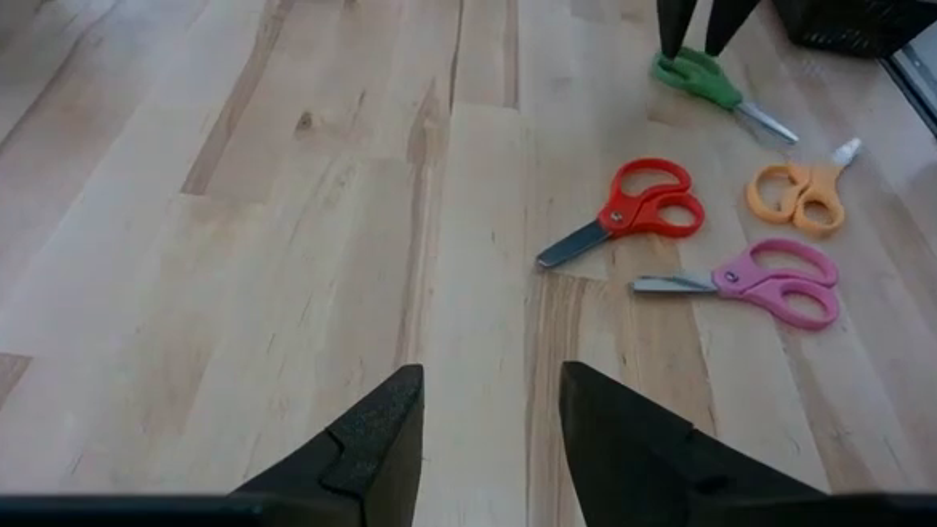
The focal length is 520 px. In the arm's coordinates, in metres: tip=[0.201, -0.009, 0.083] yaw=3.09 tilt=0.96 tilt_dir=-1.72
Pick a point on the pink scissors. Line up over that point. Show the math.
Pink scissors: pixel (753, 282)
Spot straight below the gripper: (440, 496)
Gap right in the picture: about 0.161 m
Gap up in the picture: about 0.107 m
Picture right, in the arm's axes = (cos(yaw), sin(yaw)) = (cos(3.09), sin(3.09)) = (-0.999, 0.052)
Picture up, in the arm's axes = (-sin(yaw), cos(yaw)) = (-0.052, -0.999)
Move = gap right * picture right + gap up * picture up = 0.161 * (-0.999, 0.052) + 0.107 * (-0.052, -0.999) = (-0.166, -0.099) m
Goal = tip + move = (0.201, -0.009) + (-0.166, -0.099) = (0.035, -0.108) m
Distance to move = sqrt((-0.166)^2 + (-0.099)^2) = 0.193 m
Already lined up (within 0.02 m)? 0.193 >= 0.02, so no
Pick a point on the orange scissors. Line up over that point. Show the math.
Orange scissors: pixel (814, 178)
Spot straight below the gripper: (440, 496)
Gap right in the picture: about 0.233 m
Gap up in the picture: about 0.194 m
Picture right, in the arm's axes = (cos(yaw), sin(yaw)) = (cos(3.09), sin(3.09)) = (-0.999, 0.052)
Picture up, in the arm's axes = (-sin(yaw), cos(yaw)) = (-0.052, -0.999)
Move = gap right * picture right + gap up * picture up = 0.233 * (-0.999, 0.052) + 0.194 * (-0.052, -0.999) = (-0.243, -0.182) m
Goal = tip + move = (0.201, -0.009) + (-0.243, -0.182) = (-0.042, -0.191) m
Distance to move = sqrt((-0.243)^2 + (-0.182)^2) = 0.304 m
Already lined up (within 0.02 m)? 0.304 >= 0.02, so no
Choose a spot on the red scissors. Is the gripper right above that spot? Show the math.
Red scissors: pixel (628, 215)
Spot straight below the gripper: (440, 496)
Gap right in the picture: about 0.101 m
Gap up in the picture: about 0.145 m
Picture right, in the arm's axes = (cos(yaw), sin(yaw)) = (cos(3.09), sin(3.09)) = (-0.999, 0.052)
Picture up, in the arm's axes = (-sin(yaw), cos(yaw)) = (-0.052, -0.999)
Move = gap right * picture right + gap up * picture up = 0.101 * (-0.999, 0.052) + 0.145 * (-0.052, -0.999) = (-0.108, -0.140) m
Goal = tip + move = (0.201, -0.009) + (-0.108, -0.140) = (0.093, -0.149) m
Distance to move = sqrt((-0.108)^2 + (-0.140)^2) = 0.177 m
Lined up (within 0.02 m)? 0.177 >= 0.02, so no
